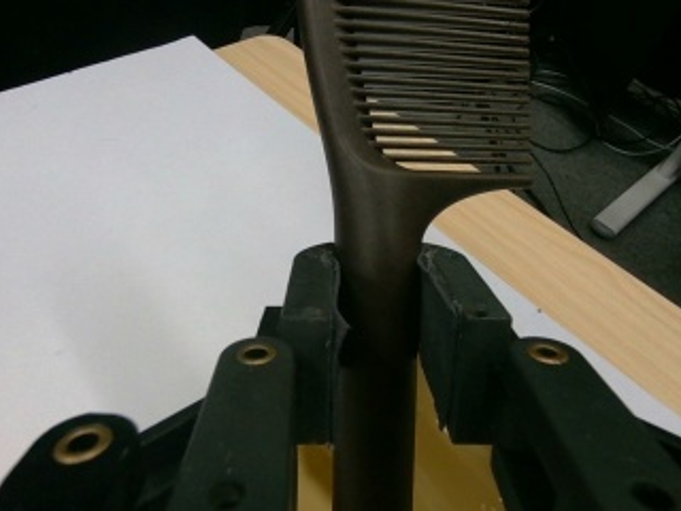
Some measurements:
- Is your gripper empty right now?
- No, it's holding something.
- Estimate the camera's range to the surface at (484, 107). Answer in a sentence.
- The distance between the lens and the surface at (484, 107) is 8.3 cm.
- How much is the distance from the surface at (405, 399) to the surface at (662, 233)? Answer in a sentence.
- A string stretched from the surface at (405, 399) to the surface at (662, 233) would measure 144.2 cm.
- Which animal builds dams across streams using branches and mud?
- The beaver.
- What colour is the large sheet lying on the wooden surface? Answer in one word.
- White
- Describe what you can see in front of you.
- My dark gripper jaws are holding a dark brown comb upright by its handle. Behind it is a light wooden table with a large white sheet on it. Past the table's edge there is a dark floor with some cables and a grey object.
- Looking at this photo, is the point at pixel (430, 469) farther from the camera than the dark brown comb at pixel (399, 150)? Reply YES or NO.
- YES
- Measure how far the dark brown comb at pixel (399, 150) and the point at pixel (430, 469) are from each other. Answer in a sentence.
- Taking depth into account, the dark brown comb at pixel (399, 150) and the point at pixel (430, 469) are 18.0 cm apart.
